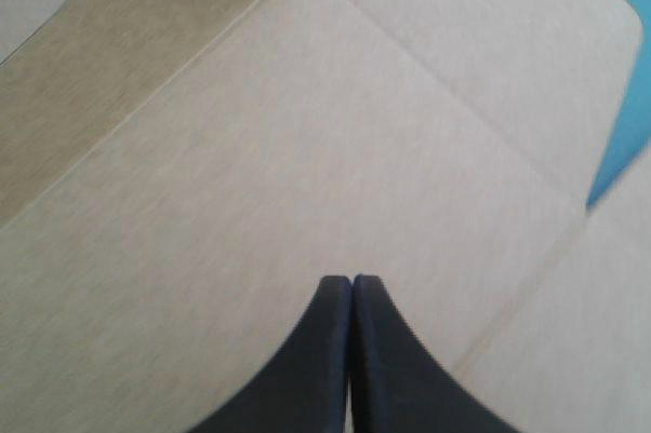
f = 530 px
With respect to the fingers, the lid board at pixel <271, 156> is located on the left.
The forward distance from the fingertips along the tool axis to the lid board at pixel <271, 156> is 16.2 centimeters.
